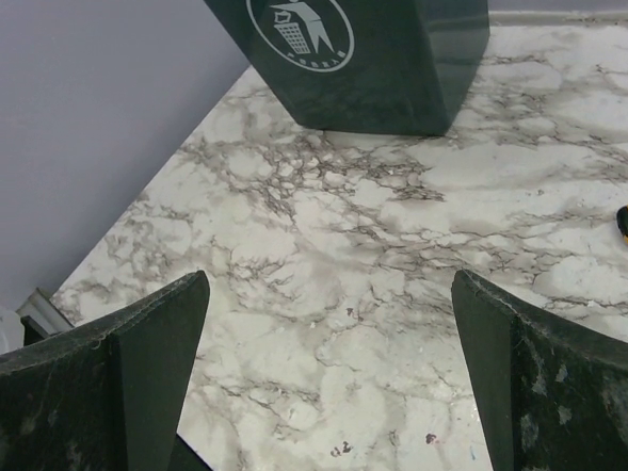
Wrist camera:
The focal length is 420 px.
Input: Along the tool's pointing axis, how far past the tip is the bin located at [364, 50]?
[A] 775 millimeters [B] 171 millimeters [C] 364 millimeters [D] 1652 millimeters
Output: C
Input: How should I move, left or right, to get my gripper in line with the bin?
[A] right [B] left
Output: A
